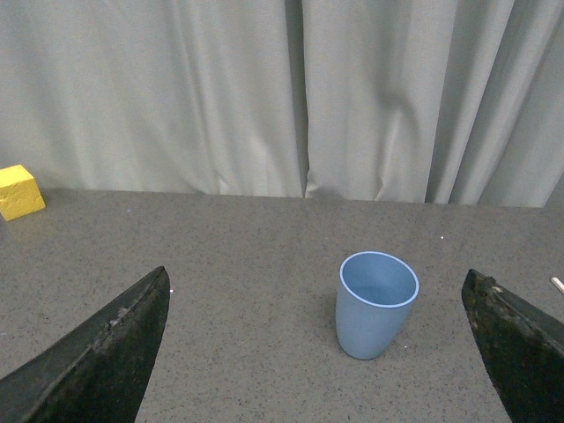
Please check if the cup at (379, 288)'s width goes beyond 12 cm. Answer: nope
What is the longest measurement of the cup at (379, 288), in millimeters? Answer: approx. 117 mm
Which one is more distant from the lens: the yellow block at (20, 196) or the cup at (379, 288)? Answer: the yellow block
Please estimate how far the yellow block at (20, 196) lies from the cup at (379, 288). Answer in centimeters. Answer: approx. 57.4 cm
